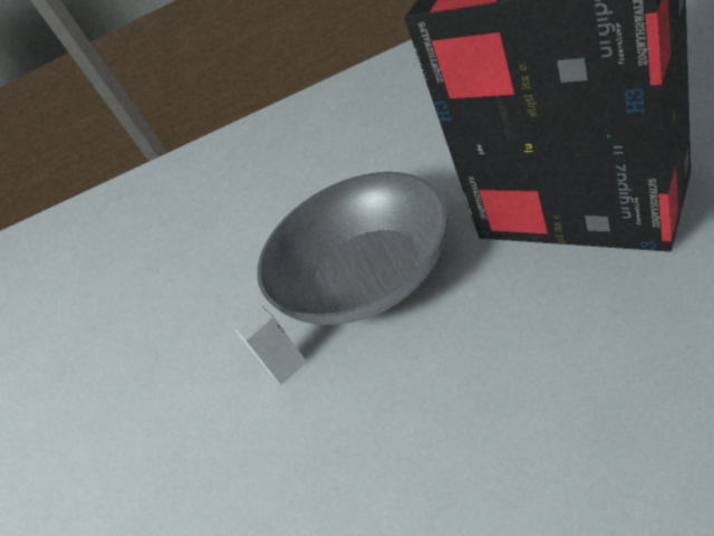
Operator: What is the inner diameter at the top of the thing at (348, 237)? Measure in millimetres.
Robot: 159
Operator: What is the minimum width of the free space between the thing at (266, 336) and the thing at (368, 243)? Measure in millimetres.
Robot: 9
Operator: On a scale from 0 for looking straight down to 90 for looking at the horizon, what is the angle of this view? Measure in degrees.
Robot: 50
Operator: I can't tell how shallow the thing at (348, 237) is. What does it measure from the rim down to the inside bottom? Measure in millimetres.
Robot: 39
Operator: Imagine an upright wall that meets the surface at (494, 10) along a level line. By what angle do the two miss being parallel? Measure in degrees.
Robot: 0
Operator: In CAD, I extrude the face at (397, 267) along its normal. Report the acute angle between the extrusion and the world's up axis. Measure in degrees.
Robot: 0
